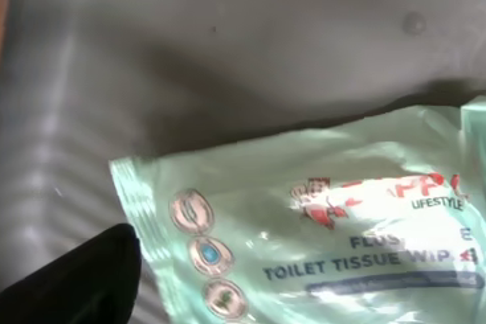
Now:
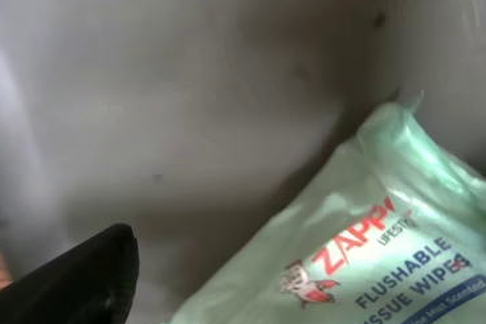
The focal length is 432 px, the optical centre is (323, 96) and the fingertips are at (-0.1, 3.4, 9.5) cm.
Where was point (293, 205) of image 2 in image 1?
[338, 130]
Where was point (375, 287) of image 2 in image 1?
[376, 236]
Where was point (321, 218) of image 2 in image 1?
[365, 155]
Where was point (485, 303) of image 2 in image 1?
[461, 295]
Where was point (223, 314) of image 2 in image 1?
[215, 184]
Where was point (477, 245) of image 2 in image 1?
out of view
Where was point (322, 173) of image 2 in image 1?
[381, 119]
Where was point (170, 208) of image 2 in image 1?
[203, 62]
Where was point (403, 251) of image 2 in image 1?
[425, 222]
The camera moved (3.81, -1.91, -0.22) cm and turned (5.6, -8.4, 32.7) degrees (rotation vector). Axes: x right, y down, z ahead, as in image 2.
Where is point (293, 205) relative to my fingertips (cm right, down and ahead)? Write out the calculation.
In image 1: (338, 130)
Lens distortion: small
Corrected for the turn = (338, 130) rotated by (-5.6, 8.4, -32.7) degrees = (428, 140)
Disparity in x = 428 - 293 = 135 px
Pixels from centre = 428 - 323 = 105 px
Depth = (focal length * move right - pixels from centre * move ahead) / disparity = (432 * 3.81 - 105 * (-0.22)) / 135 = (1645.92 - (-23.1)) / 135 = 1669.02 / 135 = 12.4 cm
Right of the camera = (x - centre x) * depth / focal length = (293 - 323) * 12.4 / 432 = -0.9 cm
Down from the camera = (y - centre y) * depth / focal length = (205 - 96) * 12.4 / 432 = 3.1 cm
Offset = (right, down, depth) - fingertips = (-0.9, 3.1, 12.4) - (-0.1, 3.4, 9.5) = (-0.8, -0.3, 2.9) cm
Between the fingers? no
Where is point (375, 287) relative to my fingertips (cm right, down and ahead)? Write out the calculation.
In image 1: (376, 236)
Lens distortion: small
Corrected for the turn = (376, 236) rotated by (-5.6, 8.4, -32.7) degrees = (527, 215)
Disparity in x = 527 - 375 = 152 px
Pixels from centre = 527 - 323 = 204 px
Depth = (focal length * move right - pixels from centre * move ahead) / disparity = (432 * 3.81 - 204 * (-0.22)) / 152 = (1645.92 - (-44.88)) / 152 = 1690.8 / 152 = 11.1 cm
Right of the camera = (x - centre x) * depth / focal length = (375 - 323) * 11.1 / 432 = 1.3 cm
Down from the camera = (y - centre y) * depth / focal length = (287 - 96) * 11.1 / 432 = 4.9 cm
Offset = (right, down, depth) - fingertips = (1.3, 4.9, 11.1) - (-0.1, 3.4, 9.5) = (1.4, 1.5, 1.6) cm
Between the fingers? no
